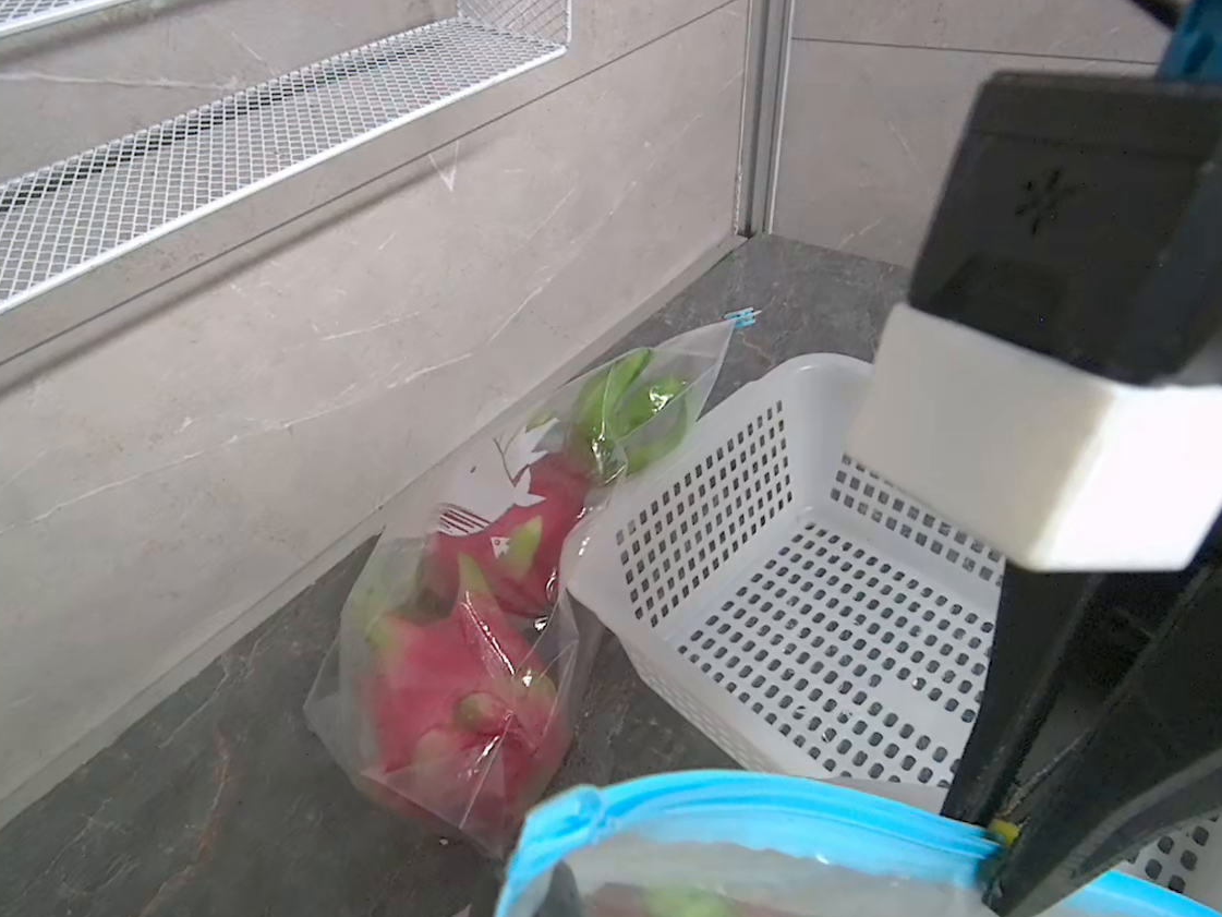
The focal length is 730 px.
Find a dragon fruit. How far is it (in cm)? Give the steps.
Location: (472, 733)
Opposite edges: (369, 775), (540, 662)
Span in the image = √((540 − 369)² + (775 − 662)²) = 205 px
Real span ≈ 9.2 cm
Depth = focal length × real span ÷ span in the image = 730 × 9.2 ÷ 205 = 32.8 cm
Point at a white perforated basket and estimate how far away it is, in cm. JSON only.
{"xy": [799, 605], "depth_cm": 48.9}
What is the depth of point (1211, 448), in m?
0.082
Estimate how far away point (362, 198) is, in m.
0.520
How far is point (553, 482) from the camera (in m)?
0.388
